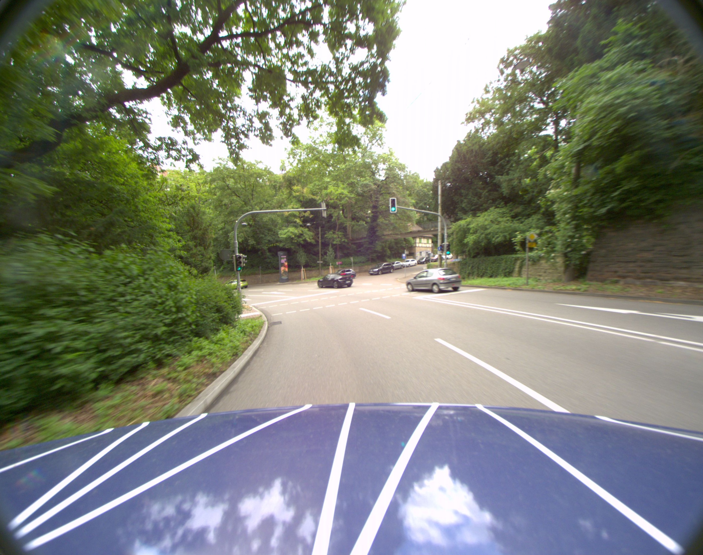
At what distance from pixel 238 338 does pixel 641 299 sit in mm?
12666

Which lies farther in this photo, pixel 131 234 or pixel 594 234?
pixel 594 234

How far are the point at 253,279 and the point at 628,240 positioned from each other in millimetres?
42943

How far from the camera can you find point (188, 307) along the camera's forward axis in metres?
4.74

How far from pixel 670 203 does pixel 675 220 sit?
0.64m

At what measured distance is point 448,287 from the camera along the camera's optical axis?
13107 millimetres

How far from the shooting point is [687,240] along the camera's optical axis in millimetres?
8145

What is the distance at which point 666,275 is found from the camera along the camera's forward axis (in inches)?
338

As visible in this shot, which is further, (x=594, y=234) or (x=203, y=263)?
(x=203, y=263)

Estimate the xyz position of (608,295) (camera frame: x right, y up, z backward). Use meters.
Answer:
(9.45, -0.56, -9.14)

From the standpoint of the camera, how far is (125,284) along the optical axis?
415cm

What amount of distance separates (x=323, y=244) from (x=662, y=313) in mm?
42992

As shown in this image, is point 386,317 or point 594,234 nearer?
point 386,317

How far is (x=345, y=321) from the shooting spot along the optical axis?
922cm

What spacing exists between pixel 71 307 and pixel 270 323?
24.6 ft

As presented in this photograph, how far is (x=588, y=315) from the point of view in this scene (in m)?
7.06

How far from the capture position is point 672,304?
736cm

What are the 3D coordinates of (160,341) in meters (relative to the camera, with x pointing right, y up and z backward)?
(-3.29, -1.06, -4.23)

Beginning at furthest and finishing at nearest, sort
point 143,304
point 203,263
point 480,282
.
1. point 203,263
2. point 480,282
3. point 143,304

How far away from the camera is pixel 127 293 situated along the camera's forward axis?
406cm

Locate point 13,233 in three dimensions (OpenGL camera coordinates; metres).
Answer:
(-8.53, 1.18, -6.20)

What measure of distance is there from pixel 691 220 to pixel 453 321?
8726mm

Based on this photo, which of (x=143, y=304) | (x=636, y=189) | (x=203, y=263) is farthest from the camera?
(x=203, y=263)
